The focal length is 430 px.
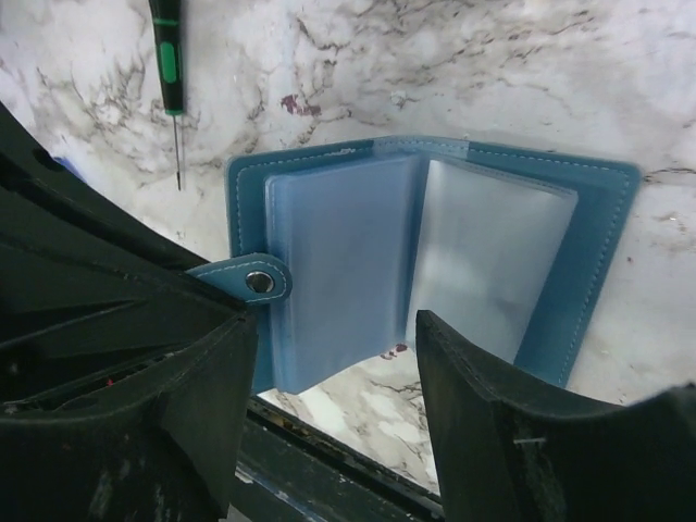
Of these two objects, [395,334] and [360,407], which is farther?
[360,407]

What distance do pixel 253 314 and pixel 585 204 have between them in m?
0.13

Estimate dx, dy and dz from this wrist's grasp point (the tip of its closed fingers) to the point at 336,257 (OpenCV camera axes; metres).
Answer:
(0.000, -0.022, 0.011)

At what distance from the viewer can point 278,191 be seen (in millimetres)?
137

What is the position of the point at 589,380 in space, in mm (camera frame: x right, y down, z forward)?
(99, 48, 176)

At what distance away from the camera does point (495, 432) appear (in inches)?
2.52

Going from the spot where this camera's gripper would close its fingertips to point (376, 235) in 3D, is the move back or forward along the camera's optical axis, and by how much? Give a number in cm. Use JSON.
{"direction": "forward", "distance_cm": 1.9}

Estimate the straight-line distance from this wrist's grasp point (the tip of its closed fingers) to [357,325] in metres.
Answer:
0.03

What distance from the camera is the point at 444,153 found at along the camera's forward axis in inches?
6.89

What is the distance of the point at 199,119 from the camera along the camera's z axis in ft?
0.84

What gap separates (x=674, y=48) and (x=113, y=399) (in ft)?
0.57

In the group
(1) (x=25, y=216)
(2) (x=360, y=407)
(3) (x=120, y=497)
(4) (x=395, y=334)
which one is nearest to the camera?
(3) (x=120, y=497)

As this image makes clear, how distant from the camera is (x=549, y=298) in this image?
173 millimetres

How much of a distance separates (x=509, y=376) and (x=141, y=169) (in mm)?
301

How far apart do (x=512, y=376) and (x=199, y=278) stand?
104 millimetres

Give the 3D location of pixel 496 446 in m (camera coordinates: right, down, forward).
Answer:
(0.022, 0.027, 0.064)

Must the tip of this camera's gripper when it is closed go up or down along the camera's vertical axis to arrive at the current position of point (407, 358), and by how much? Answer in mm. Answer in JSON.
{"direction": "down", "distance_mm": 31}

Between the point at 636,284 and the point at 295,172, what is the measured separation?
0.13m

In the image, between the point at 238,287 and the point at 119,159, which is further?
the point at 119,159

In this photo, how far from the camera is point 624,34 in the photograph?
0.436 feet

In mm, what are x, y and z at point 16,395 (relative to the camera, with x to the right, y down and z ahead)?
(-105, 41, 133)

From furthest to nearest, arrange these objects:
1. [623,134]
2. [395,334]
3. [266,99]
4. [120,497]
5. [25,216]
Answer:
1. [266,99]
2. [395,334]
3. [623,134]
4. [25,216]
5. [120,497]

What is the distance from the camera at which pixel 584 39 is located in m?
0.14

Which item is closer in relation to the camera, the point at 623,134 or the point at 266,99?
the point at 623,134

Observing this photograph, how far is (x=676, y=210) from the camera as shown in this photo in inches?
5.53

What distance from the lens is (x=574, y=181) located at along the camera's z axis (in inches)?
6.06

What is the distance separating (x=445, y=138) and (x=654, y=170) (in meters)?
0.07
